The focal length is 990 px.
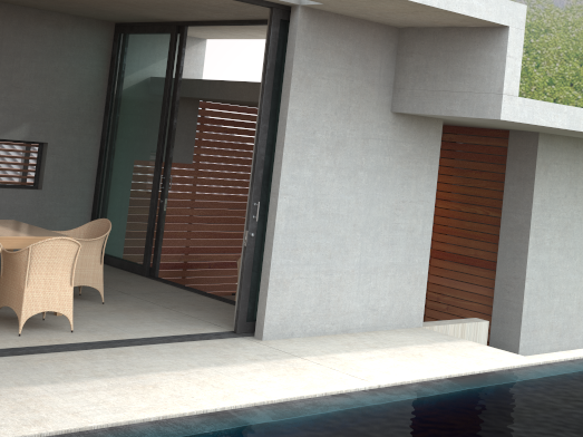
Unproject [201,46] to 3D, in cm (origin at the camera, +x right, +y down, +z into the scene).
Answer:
(-135, -255, 1462)

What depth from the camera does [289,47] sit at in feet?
31.6

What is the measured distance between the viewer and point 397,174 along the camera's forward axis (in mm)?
10725

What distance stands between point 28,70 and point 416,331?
6.06m

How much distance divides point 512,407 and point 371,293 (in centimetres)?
281

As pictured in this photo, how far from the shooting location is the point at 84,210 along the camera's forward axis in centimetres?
1381

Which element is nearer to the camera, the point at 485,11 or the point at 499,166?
the point at 485,11

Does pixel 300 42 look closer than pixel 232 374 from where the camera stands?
No

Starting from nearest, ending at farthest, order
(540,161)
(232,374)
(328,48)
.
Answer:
(232,374)
(328,48)
(540,161)

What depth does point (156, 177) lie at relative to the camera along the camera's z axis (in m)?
12.7

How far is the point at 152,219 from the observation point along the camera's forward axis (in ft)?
41.9

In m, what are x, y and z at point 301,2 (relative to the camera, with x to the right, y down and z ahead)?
(0.09, -2.10, 9.51)

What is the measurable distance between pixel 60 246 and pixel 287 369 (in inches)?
90.0

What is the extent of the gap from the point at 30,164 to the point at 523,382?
7.36 meters

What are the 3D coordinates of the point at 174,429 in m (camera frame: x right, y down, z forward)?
(-0.76, 1.37, 6.86)

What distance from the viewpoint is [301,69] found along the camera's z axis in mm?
9656

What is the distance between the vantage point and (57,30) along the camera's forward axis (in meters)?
13.1

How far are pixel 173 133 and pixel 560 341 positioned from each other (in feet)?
18.8

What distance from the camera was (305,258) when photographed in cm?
1003

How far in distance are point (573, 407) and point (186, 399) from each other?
3.20 meters

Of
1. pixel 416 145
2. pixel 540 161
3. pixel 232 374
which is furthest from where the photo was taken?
pixel 540 161

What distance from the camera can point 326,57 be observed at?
9840 millimetres

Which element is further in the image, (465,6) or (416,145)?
(416,145)
